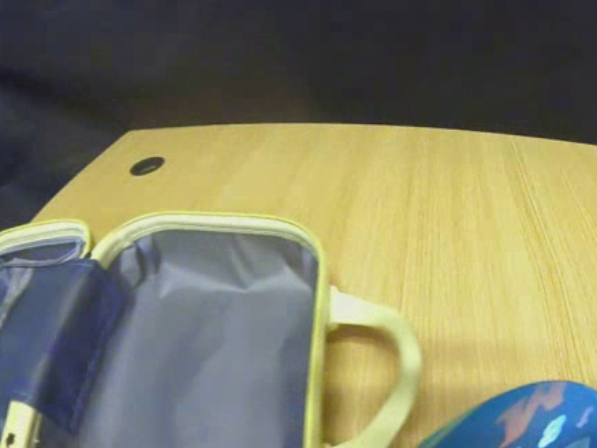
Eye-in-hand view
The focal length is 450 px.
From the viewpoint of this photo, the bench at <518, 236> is 39.7 centimetres away.
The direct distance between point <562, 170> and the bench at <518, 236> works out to 18.5 centimetres.
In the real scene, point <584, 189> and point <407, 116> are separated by 28.9 centimetres, point to point.
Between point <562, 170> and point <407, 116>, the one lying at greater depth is point <407, 116>.
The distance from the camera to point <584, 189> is 45.1 centimetres.
